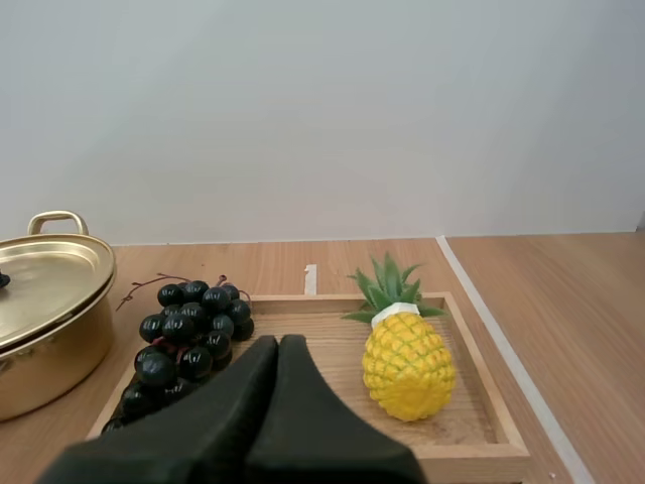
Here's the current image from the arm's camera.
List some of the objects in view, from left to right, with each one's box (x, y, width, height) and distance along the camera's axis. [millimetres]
1. gold pot lid: [0, 211, 115, 138]; 304 mm
2. gold metal pot: [0, 211, 116, 209]; 255 mm
3. wooden tray: [89, 292, 441, 191]; 245 mm
4. black grape bunch: [102, 280, 152, 153]; 266 mm
5. yellow toy pineapple: [345, 254, 111, 167]; 230 mm

